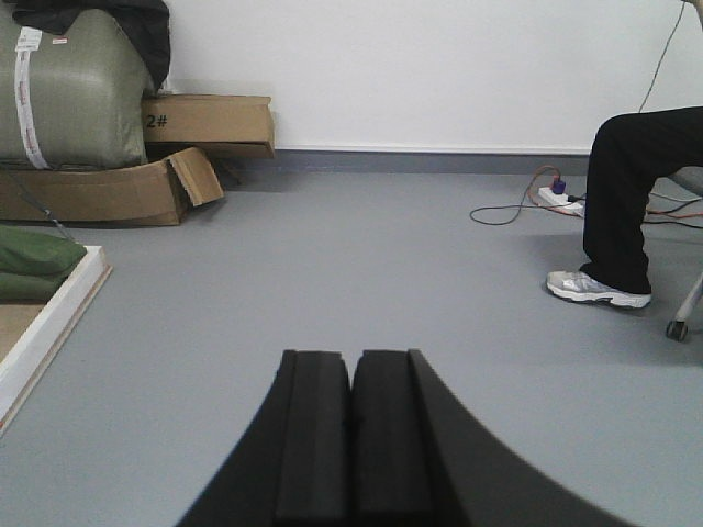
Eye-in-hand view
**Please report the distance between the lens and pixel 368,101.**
2.43m

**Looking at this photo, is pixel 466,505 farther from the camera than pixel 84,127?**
no

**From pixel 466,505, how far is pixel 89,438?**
1.36m

